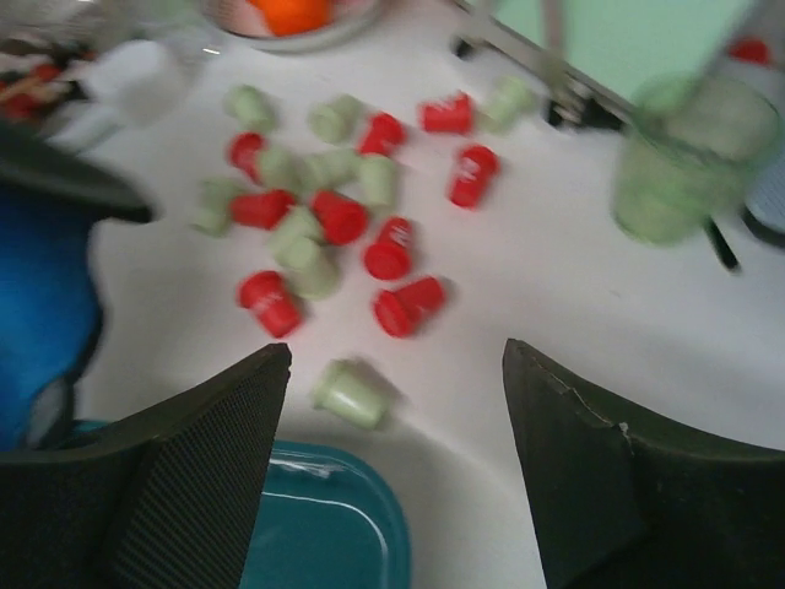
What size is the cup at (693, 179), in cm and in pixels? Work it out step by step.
Actual size ≈ 10.8 cm
Edge pixels: (678, 242), (718, 77)
Apparent size = √((718 − 678)² + (242 − 77)²) = 170 px
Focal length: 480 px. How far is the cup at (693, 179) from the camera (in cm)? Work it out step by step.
Depth = focal length × actual size ÷ apparent size = 480 × 10.8 ÷ 170 = 30.5 cm
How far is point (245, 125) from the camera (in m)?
0.45
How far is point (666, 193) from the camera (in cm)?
29.9
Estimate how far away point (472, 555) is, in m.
0.26
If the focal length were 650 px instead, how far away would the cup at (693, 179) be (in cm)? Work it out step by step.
Depth = focal length × actual size ÷ apparent size = 650 × 10.8 ÷ 170 = 41.3 cm
